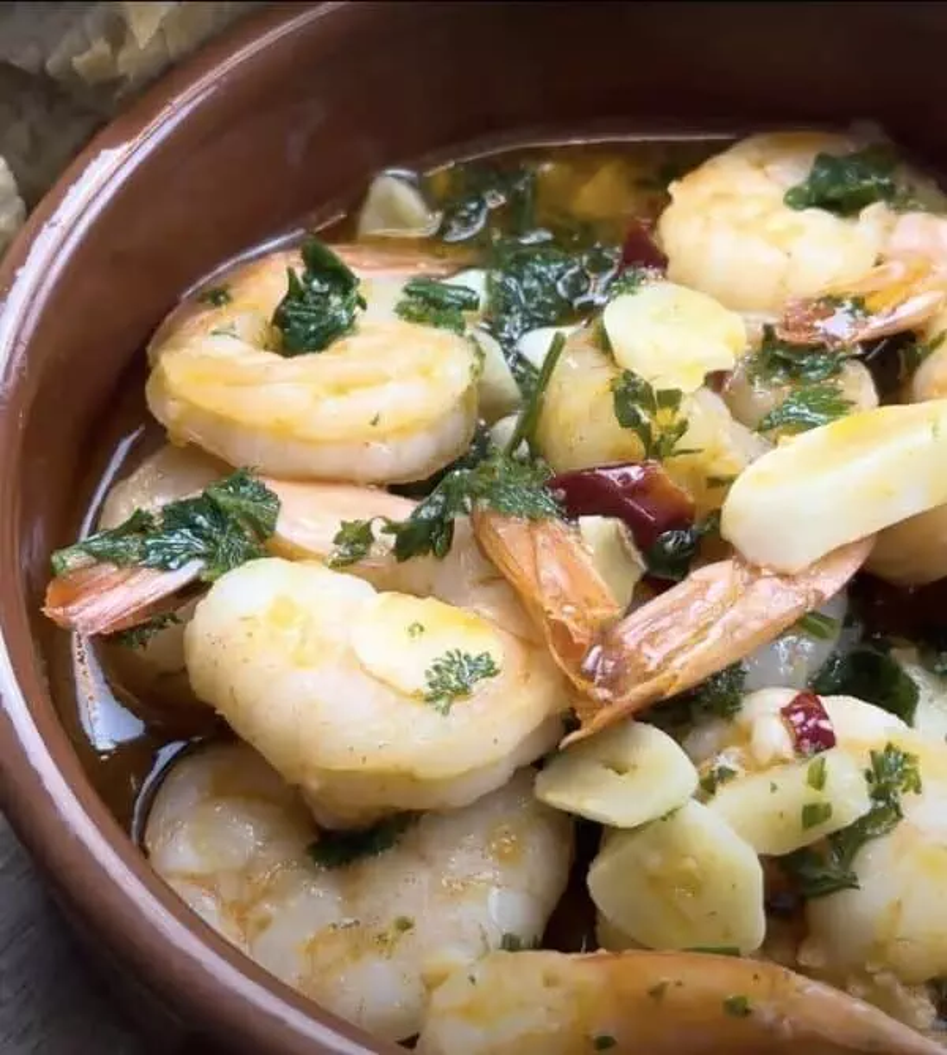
Need to know how long the chopped parsley at pixel (460,501) is before moving on. [cm] Return JSON.
Answer: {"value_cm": 2.3}
How far is the cooked shrimp at pixel (649,1008) from the parsley flake at pixel (187,531)? [cm] Return JSON.
Answer: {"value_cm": 7.4}
Is the width of the sliced garlic at pixel (681,883) above 4 cm? Return JSON.
Answer: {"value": false}
The length of the curled shrimp at pixel (359,899) is what? [cm] Return JSON.
Answer: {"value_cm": 4.1}
Could you tell me the width of the parsley flake at pixel (187,531)? [cm] Return JSON.
Answer: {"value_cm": 0.9}
I want to know how far the sliced garlic at pixel (681,883) is from the curled shrimp at pixel (359,899). [cm] Return JSON.
Answer: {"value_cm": 3.3}
Measure longest side of the parsley flake at pixel (187,531). [cm] Return JSON.
Answer: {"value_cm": 2.5}
